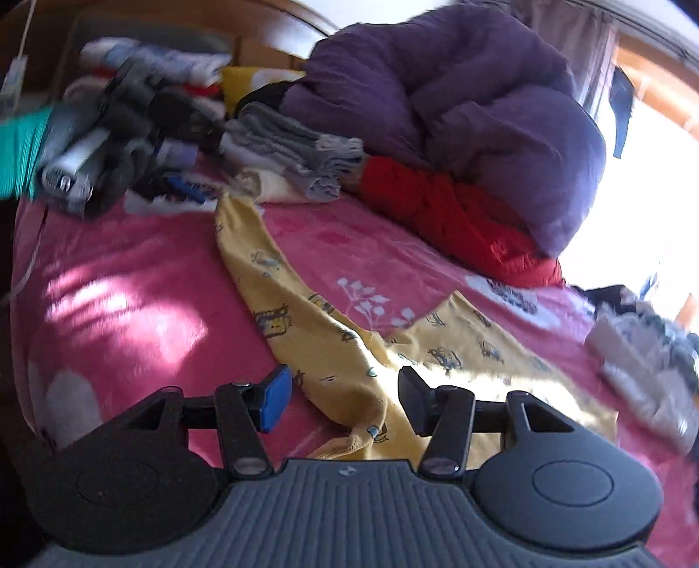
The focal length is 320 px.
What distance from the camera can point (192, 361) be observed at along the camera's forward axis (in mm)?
196

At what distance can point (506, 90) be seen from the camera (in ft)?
1.884

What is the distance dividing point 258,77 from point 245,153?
1.833 ft

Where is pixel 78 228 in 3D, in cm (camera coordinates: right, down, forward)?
(-28.2, -7.0, 25.5)

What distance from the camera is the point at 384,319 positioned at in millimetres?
325

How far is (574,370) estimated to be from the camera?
14.64 inches

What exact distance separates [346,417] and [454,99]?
73.6 centimetres

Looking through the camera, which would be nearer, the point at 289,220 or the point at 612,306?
the point at 289,220

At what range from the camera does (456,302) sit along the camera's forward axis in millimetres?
404

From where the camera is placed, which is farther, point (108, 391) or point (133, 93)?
point (133, 93)

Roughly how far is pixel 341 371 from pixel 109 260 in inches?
8.91

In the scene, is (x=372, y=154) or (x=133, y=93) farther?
(x=372, y=154)

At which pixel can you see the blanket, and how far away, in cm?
(131, 280), 22.9 cm

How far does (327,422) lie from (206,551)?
17.0cm

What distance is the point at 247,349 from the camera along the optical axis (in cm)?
22.7

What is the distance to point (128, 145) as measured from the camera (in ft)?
0.683

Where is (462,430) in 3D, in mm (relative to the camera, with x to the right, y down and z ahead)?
(29, 33, 70)

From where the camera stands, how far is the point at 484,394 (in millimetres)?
270
